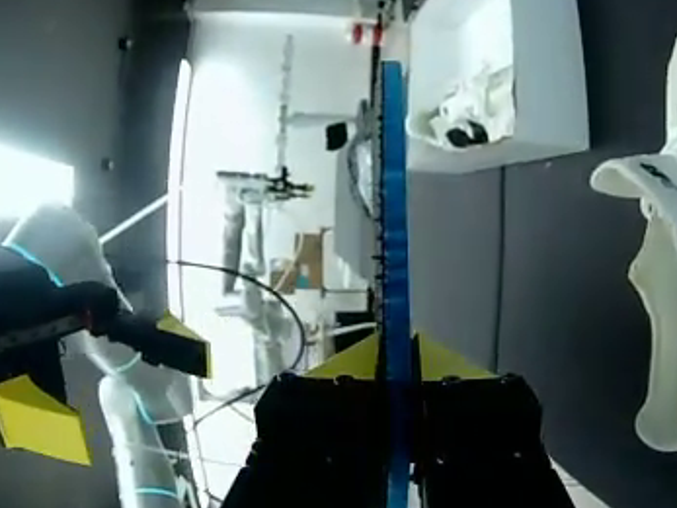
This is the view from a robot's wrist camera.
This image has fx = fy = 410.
estimated depth of the spot at pixel (213, 114) (meters) = 4.63
depth of the spot at pixel (463, 118) (meters) = 0.52
the spot at pixel (652, 370) vs the spot at pixel (157, 186) closest = spot at pixel (652, 370)
closer to camera (the spot at pixel (342, 127) vs the spot at pixel (475, 165)) = spot at pixel (475, 165)
estimated depth of the spot at pixel (106, 227) (meters) = 4.32
straight-line distance the spot at pixel (342, 127) to the spot at pixel (213, 114) (meters) = 2.16
Euclidean the spot at pixel (475, 165)–the spot at pixel (463, 118) (meters) = 0.10
